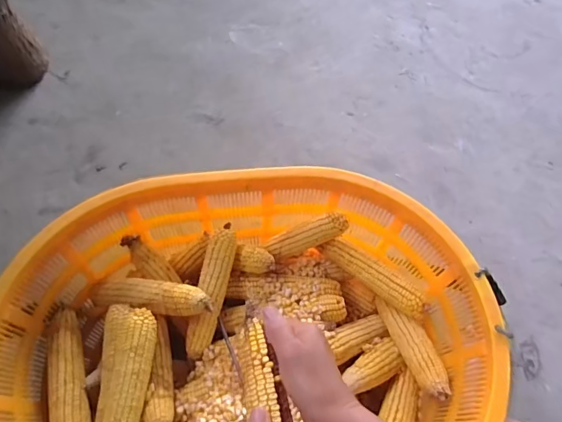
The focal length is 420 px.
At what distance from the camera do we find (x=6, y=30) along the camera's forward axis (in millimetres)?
1066

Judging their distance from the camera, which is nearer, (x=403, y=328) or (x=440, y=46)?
(x=403, y=328)

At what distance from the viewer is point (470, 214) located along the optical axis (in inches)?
40.32

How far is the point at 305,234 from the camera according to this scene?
2.269ft

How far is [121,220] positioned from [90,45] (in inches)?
33.92

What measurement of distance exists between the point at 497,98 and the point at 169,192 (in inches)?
41.51

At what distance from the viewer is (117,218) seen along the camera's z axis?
0.638 metres

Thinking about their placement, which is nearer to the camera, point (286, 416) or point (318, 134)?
point (286, 416)

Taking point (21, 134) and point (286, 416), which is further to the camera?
point (21, 134)

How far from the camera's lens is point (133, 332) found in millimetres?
555

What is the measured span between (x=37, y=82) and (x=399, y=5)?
1196 mm

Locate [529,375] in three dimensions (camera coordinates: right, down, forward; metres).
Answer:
(0.489, 0.324, 0.835)

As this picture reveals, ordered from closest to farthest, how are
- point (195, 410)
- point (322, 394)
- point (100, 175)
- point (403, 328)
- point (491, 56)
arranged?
1. point (322, 394)
2. point (195, 410)
3. point (403, 328)
4. point (100, 175)
5. point (491, 56)

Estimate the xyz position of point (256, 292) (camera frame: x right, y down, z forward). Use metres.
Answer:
(-0.039, 0.130, 0.670)

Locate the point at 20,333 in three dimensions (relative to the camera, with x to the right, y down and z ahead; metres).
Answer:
(-0.346, 0.163, 0.558)

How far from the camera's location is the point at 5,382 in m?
0.523

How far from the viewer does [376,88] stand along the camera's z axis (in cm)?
123.9

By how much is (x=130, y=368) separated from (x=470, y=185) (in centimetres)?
89.0

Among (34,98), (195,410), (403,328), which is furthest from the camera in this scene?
(34,98)

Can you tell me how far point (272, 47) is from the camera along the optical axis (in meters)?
1.305

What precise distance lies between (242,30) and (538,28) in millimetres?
978

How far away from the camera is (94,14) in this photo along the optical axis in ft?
4.340

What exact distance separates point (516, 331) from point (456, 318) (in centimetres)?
38.4
